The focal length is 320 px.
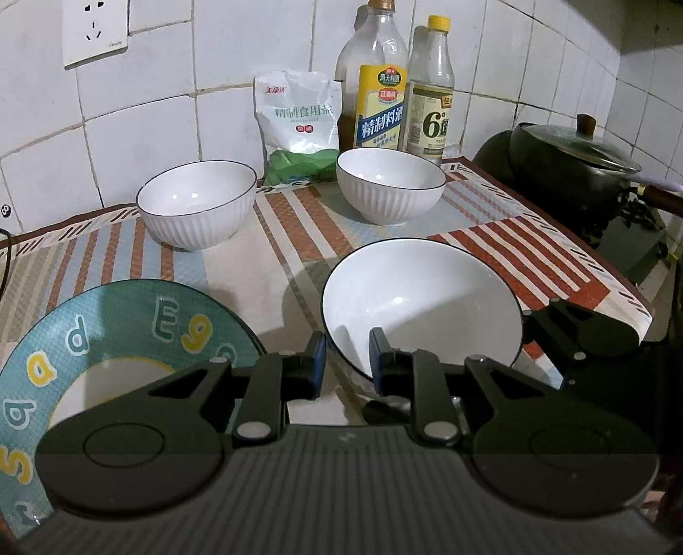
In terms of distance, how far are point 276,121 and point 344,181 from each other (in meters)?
0.137

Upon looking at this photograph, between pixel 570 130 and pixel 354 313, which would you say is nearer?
pixel 354 313

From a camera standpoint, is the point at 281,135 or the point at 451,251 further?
the point at 281,135

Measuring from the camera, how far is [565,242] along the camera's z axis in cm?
35.6

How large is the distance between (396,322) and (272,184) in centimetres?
26.0

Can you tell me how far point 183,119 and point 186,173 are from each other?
8.8 centimetres

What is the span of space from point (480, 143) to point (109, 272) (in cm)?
64.0

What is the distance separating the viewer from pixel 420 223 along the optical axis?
352 millimetres

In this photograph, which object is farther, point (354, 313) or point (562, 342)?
point (354, 313)

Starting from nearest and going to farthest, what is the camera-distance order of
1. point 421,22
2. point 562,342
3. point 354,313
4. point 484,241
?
point 562,342, point 354,313, point 484,241, point 421,22

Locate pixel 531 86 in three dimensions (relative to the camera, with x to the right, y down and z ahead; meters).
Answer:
(0.403, -0.379, 0.520)

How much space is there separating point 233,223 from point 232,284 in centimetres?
5.5

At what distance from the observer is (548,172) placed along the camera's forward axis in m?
0.416

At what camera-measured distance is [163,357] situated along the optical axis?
0.166 metres

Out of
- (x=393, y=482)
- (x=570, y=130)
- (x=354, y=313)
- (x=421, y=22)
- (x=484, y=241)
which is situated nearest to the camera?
(x=393, y=482)

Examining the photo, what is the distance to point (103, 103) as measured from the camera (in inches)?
10.25

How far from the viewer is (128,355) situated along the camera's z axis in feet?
0.532

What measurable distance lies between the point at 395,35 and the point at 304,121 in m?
0.166

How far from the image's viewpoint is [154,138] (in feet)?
1.059

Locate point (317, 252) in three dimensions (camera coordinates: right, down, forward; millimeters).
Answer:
(-25, -9, 294)

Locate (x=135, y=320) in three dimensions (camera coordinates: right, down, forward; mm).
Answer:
(-135, 38, 172)

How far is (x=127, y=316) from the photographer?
171mm

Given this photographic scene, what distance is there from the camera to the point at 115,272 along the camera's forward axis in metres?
0.249
